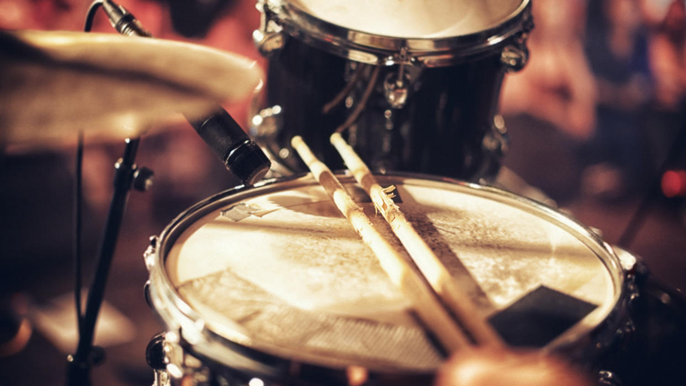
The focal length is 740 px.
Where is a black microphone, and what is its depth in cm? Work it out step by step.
Position in the image: (232, 146)
Opposite edges: (186, 117), (263, 176)
Apparent size = √((263 - 186)² + (176 - 117)²) = 97 px
Real size ≈ 8.6 cm
Depth = focal length × real size / apparent size = 740 × 8.6 / 97 = 65.6 cm
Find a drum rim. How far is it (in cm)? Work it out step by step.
Position in the image: (254, 357)
Opposite edges: (151, 289), (624, 275)
Apparent size = √((624 - 151)² + (289 - 275)²) = 473 px
Real size ≈ 36.9 cm
Depth = focal length × real size / apparent size = 740 × 36.9 / 473 = 57.7 cm
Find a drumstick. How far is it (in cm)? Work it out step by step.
Position in the image: (385, 255)
Opposite edges: (293, 138), (459, 345)
Apparent size = √((459 - 293)² + (345 - 138)²) = 265 px
Real size ≈ 21.4 cm
Depth = focal length × real size / apparent size = 740 × 21.4 / 265 = 59.8 cm
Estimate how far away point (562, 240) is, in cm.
69.9
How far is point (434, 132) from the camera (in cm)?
92.1
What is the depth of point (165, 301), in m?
0.582
